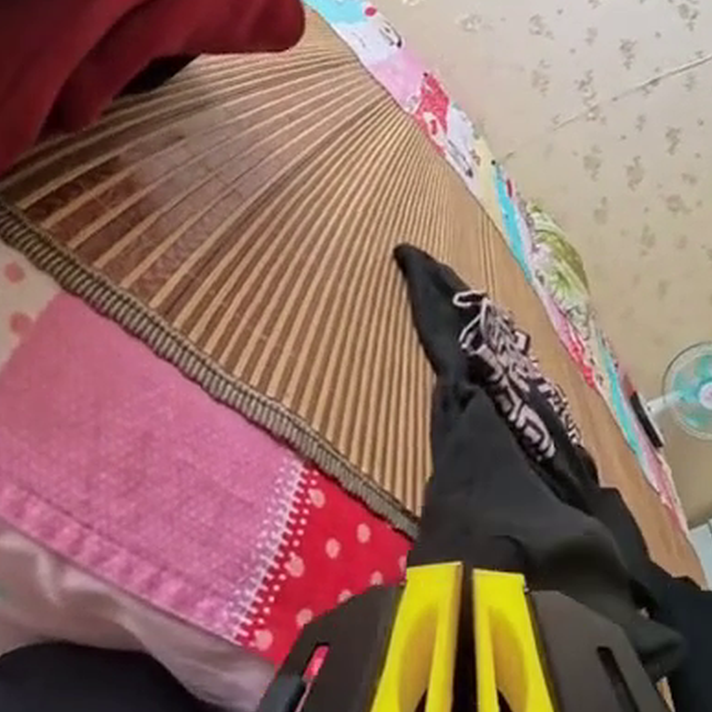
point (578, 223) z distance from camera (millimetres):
1966
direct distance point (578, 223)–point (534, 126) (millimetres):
418
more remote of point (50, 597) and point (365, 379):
point (365, 379)
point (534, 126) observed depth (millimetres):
1817
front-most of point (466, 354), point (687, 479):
point (466, 354)
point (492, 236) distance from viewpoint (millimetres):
1091
